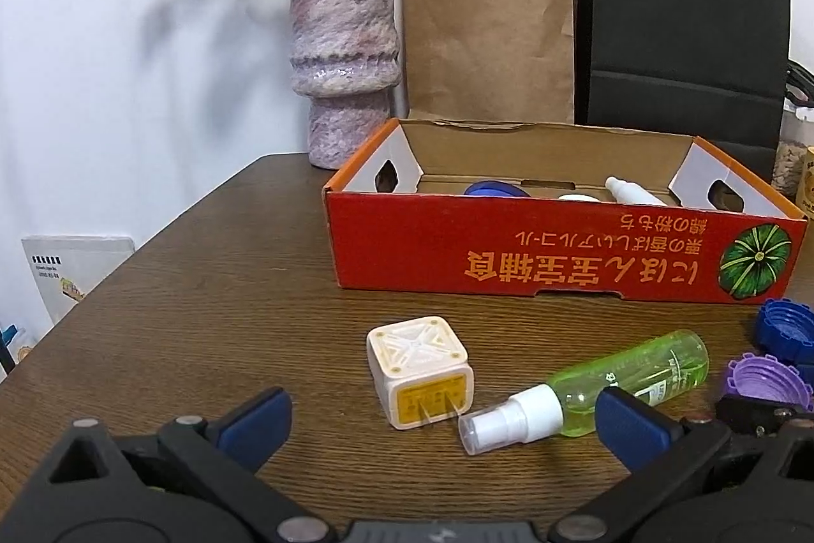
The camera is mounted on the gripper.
Compared with the left side of the image, does the right side show more or less of the white cap at (530, 416)?
A. more B. less
A. more
When handing tools across in bottom-to-top image order, which of the blue ridged cap at (792, 332) or the white cap at (530, 416) passes over first?
A. the blue ridged cap B. the white cap
B. the white cap
If the white cap at (530, 416) were moved to the other side of the purple ridged cap at (764, 378), which way would it travel in the picture, right or left?
A. left B. right
B. right
If this photo were mirrored side-to-side, on which side of centre would the blue ridged cap at (792, 332) be: right or left?
A. right B. left
B. left
